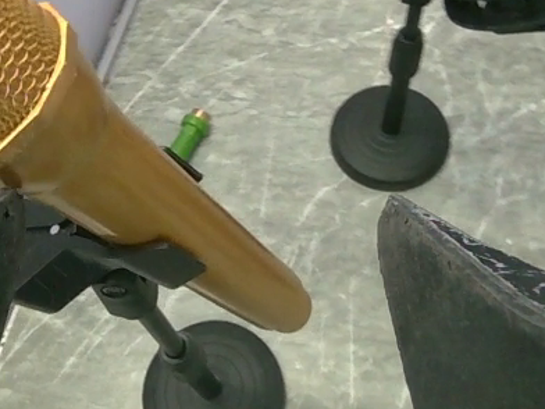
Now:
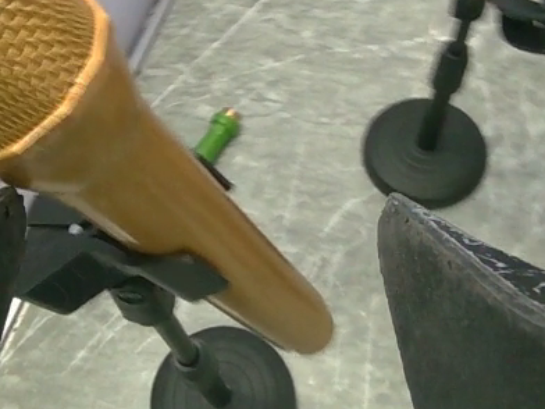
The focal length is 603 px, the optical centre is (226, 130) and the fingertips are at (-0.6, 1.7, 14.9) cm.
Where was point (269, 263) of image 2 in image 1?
[248, 252]
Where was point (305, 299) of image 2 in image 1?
[286, 285]
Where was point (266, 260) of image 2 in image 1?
[245, 249]
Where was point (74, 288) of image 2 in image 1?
[59, 287]
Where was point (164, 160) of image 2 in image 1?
[135, 157]
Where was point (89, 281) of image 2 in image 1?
[72, 278]
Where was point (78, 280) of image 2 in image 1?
[62, 278]
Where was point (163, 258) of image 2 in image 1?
[141, 247]
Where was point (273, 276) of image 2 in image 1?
[253, 263]
